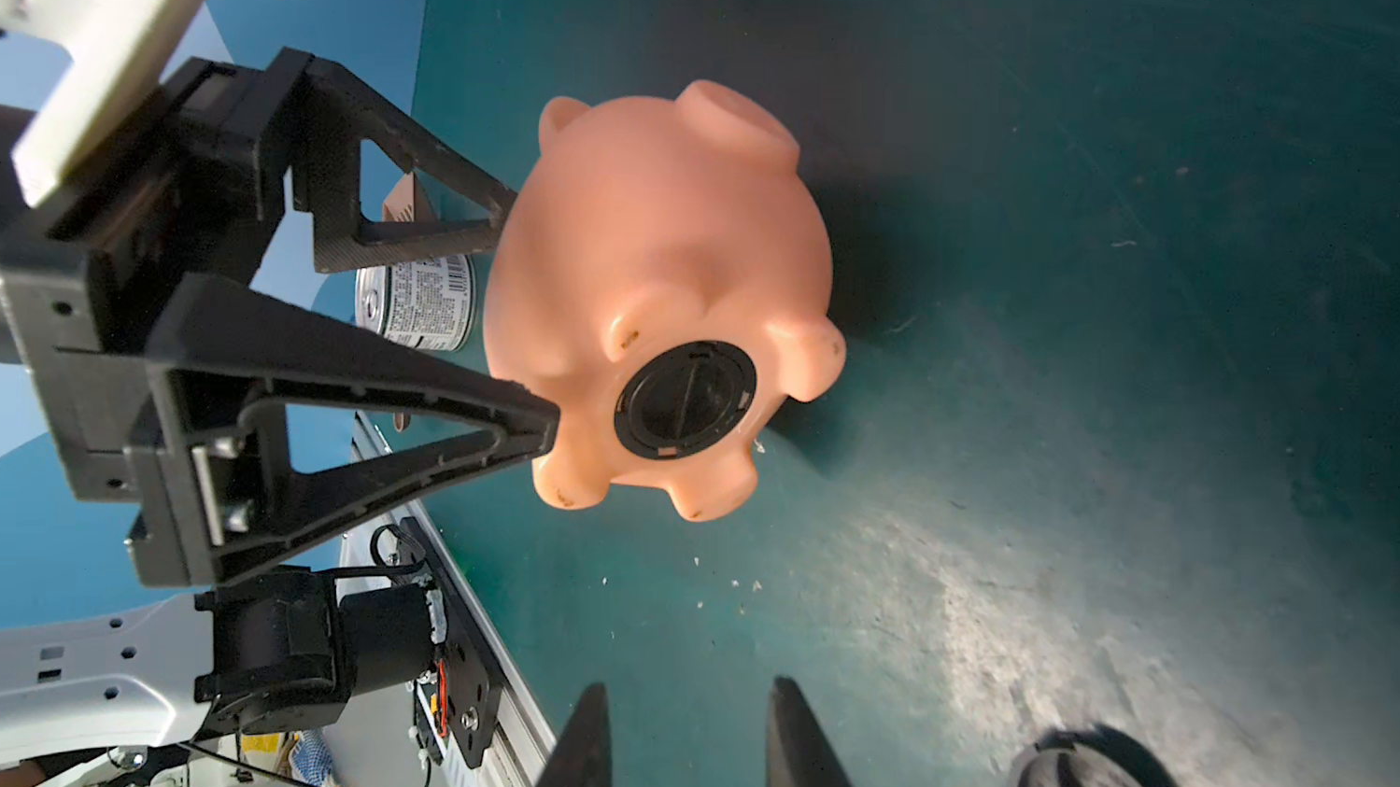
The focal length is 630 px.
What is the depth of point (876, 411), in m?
0.20
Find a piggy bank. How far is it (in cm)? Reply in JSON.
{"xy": [657, 285], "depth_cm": 15.6}
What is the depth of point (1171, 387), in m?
0.14
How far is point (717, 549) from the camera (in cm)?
25.5
